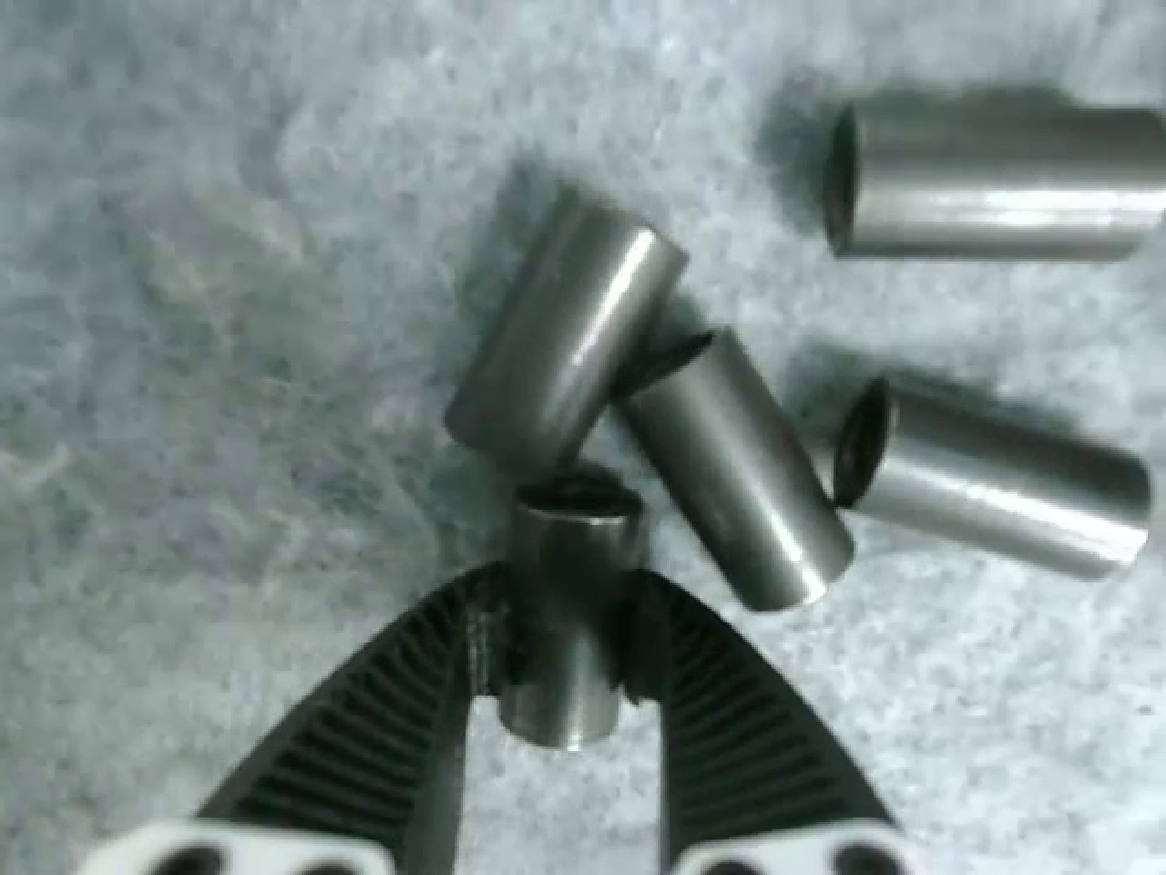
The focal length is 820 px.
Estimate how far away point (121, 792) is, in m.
0.14
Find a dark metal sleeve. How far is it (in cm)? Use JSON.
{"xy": [937, 465], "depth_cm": 9.9}
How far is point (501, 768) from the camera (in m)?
0.13
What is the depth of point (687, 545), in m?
0.12
